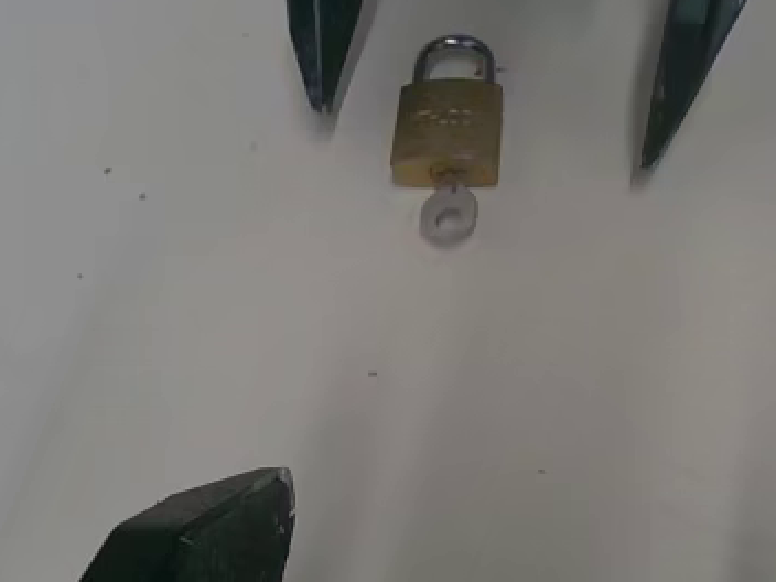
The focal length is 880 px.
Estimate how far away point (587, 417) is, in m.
0.165
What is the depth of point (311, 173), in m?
0.191
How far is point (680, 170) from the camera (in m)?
0.187
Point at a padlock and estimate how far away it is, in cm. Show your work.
Pixel: (446, 146)
Edges: (400, 111), (501, 111)
Size in pixels = 501 - 400 = 101 px
Physical size ≈ 2.2 cm
Depth = focal length * physical size / size in pixels = 880 * 2.2 / 101 = 19.2 cm
